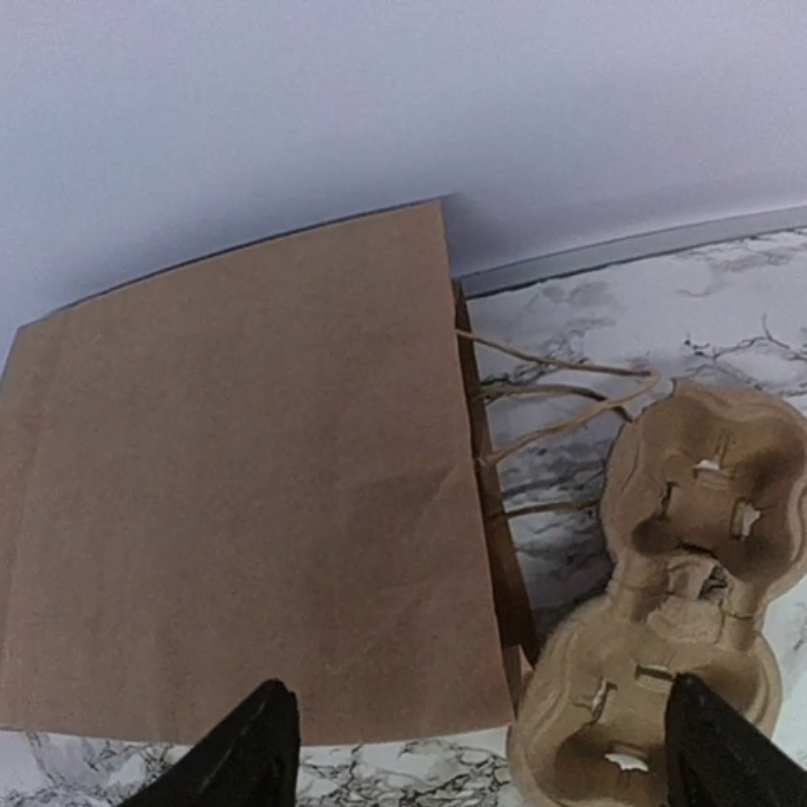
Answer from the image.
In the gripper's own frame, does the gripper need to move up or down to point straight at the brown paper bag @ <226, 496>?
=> down
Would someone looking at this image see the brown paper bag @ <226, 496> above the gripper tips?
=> yes
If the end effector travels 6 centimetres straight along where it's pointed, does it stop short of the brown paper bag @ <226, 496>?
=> yes
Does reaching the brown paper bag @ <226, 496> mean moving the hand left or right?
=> left
